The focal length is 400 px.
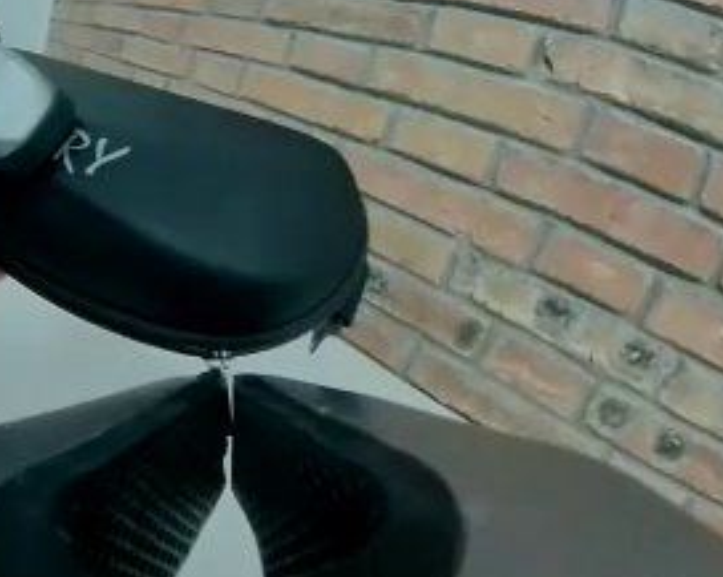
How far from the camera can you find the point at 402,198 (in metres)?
0.458

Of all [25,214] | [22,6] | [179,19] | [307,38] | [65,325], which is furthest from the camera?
[22,6]

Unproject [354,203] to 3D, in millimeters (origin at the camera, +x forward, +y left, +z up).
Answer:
(108, 1, 23)

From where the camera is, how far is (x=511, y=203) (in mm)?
414

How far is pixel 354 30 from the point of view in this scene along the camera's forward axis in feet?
1.396

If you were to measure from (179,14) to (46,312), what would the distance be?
1.792 ft

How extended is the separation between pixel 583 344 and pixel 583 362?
0.020m

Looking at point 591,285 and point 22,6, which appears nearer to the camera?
point 591,285

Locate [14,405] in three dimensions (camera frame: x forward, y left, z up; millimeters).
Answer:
(247, 261, -113)

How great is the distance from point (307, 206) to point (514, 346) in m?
0.401

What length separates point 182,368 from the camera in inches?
14.75

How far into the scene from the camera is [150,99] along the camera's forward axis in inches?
3.55

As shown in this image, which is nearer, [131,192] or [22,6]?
[131,192]

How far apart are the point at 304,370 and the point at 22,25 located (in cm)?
119.6

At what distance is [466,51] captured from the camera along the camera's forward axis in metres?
0.387

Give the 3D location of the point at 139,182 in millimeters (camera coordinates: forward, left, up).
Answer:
(80, 51, 23)

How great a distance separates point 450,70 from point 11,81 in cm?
42.7

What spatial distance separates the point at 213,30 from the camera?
0.506 meters

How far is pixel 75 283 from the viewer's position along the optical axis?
0.283ft

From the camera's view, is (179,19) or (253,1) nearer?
(253,1)

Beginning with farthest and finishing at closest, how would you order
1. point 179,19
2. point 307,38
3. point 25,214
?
point 179,19, point 307,38, point 25,214

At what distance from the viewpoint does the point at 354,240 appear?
106mm

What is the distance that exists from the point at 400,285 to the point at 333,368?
121mm
